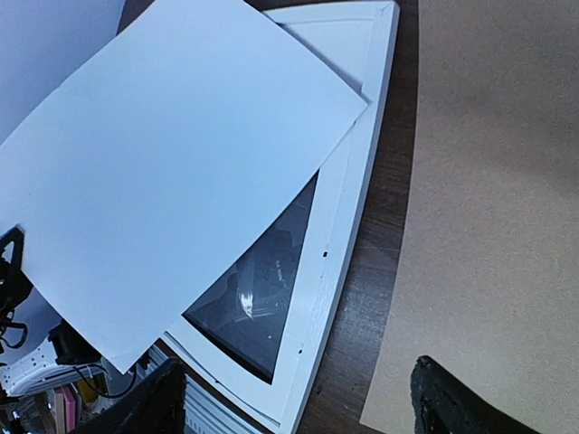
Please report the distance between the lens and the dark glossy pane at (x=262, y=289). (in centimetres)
The dark glossy pane at (x=262, y=289) sits about 29.3 cm away.

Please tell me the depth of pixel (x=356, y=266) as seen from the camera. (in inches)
About 9.3 in from the camera.

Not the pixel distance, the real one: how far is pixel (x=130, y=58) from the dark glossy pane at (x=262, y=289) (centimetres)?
My estimate is 28.2 cm.

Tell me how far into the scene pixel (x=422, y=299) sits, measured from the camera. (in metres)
0.207 m, roughly.

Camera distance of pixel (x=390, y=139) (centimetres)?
21.3 cm, roughly.

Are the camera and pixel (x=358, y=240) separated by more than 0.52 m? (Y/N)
N

